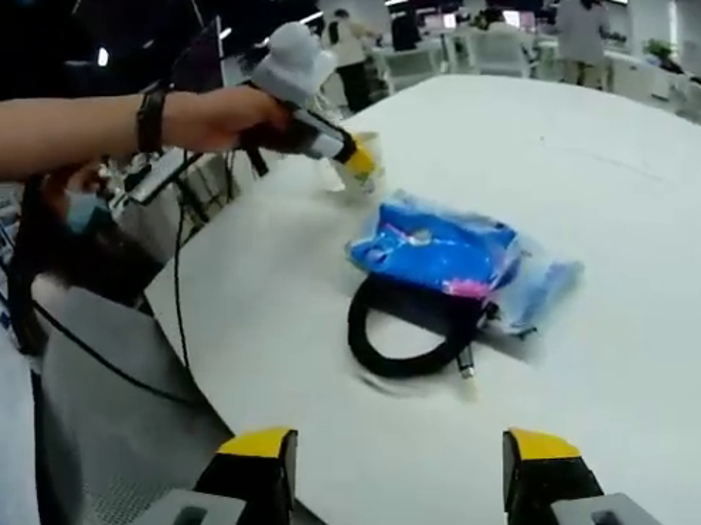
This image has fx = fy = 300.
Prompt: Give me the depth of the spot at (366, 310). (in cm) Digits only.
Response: 25.4

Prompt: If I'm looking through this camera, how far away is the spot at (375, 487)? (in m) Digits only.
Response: 0.162

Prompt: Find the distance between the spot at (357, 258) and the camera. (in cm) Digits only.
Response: 26.5

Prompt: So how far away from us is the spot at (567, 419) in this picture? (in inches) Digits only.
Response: 5.7

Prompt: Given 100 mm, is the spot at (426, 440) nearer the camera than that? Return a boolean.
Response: False

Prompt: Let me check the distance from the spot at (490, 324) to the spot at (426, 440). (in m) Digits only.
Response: 0.097

